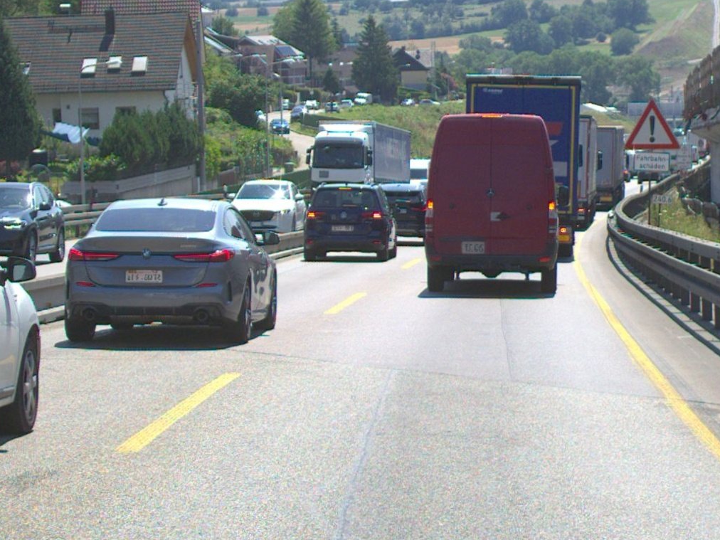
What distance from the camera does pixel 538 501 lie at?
12.0m

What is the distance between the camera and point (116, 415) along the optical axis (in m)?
16.4

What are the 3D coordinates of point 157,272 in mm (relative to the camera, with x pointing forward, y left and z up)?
(22711, 1877, -26)

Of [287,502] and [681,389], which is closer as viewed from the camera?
[287,502]

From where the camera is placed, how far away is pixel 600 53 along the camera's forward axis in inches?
2133

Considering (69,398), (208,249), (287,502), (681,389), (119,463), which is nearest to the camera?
(287,502)

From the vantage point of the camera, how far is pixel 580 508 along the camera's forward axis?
38.8 feet

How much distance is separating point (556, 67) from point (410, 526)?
43540mm

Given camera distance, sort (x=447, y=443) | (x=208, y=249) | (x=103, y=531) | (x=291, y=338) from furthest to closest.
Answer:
(x=291, y=338)
(x=208, y=249)
(x=447, y=443)
(x=103, y=531)

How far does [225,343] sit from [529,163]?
39.9 ft

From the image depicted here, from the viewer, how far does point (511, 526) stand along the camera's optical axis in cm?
1105

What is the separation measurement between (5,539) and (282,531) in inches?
48.8

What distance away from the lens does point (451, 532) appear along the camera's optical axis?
10.9 metres

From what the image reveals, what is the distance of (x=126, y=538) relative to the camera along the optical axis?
10.6 meters

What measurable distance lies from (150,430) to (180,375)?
445 cm

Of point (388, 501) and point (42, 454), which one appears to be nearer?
point (388, 501)

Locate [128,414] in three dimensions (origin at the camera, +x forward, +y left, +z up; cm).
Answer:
(1656, 157, -97)

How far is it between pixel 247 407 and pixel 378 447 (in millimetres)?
2596

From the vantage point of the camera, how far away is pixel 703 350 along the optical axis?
77.8ft

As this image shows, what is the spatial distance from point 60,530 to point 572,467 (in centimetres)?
359

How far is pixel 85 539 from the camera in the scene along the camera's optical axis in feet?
34.9

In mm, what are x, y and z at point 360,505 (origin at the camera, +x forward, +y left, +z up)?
(11788, -3, -1129)

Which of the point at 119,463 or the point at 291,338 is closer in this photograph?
the point at 119,463
